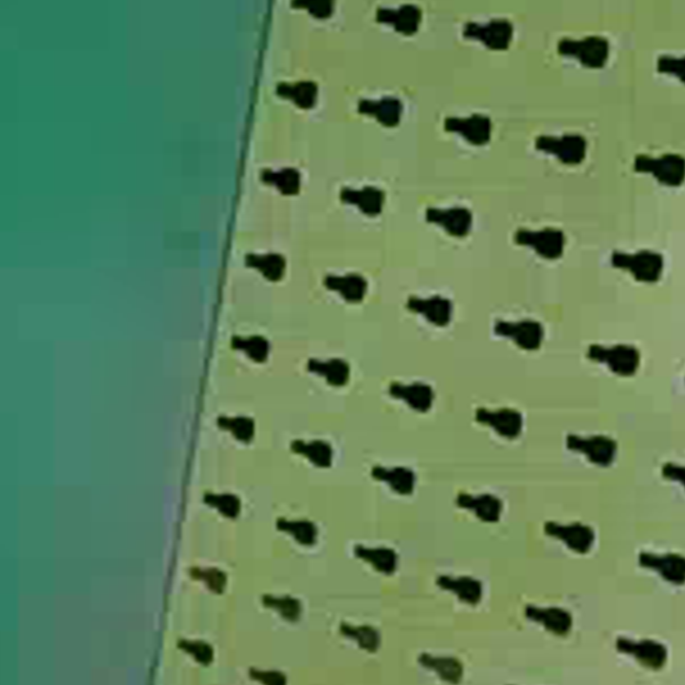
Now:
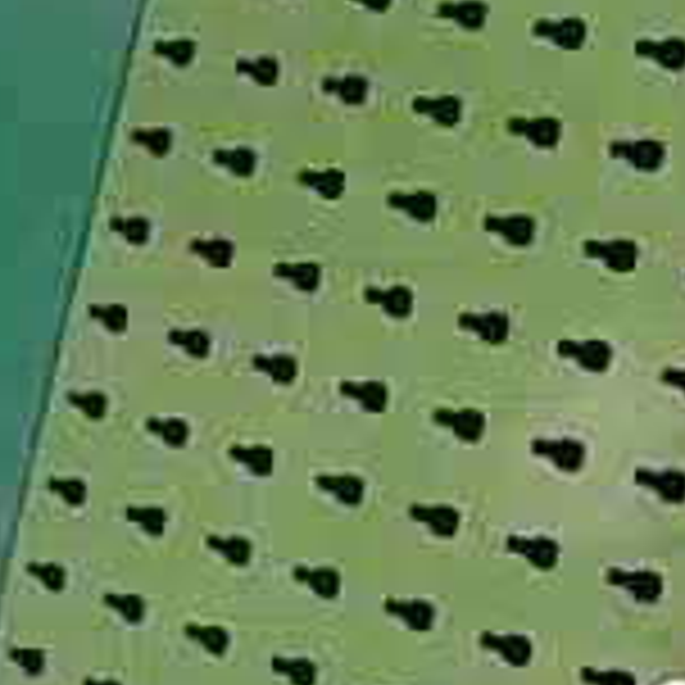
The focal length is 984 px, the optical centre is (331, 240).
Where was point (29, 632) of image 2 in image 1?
[223, 479]
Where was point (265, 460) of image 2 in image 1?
[443, 310]
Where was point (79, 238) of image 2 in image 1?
[247, 103]
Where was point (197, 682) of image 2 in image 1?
[386, 519]
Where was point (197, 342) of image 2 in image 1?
[370, 200]
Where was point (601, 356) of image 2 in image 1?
out of view
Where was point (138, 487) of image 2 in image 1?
[319, 342]
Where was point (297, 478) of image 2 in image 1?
[476, 326]
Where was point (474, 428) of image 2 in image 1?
[652, 269]
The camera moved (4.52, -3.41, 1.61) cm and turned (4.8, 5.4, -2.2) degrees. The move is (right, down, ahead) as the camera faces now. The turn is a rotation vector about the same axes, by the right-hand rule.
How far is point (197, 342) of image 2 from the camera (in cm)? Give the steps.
In image 1: (370, 200)
Lens distortion: small
Corrected for the turn = (370, 200) rotated by (-4.8, -5.4, 2.2) degrees = (277, 282)
Disparity in x = 277 − 197 = 80 px
Pixels from centre = 277 − 331 = -54 px
Depth = (focal length × move right − pixels from centre × move ahead) ÷ disparity = (984 × 4.52 − (-54) × 1.61) ÷ 80 = (4447.68 − (-86.94)) ÷ 80 = 4534.62 ÷ 80 = 56.7 cm
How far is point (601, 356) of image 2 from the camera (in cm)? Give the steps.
In image 1: out of view, so can't triangulate
Estimated depth ≈ 52.2 cm
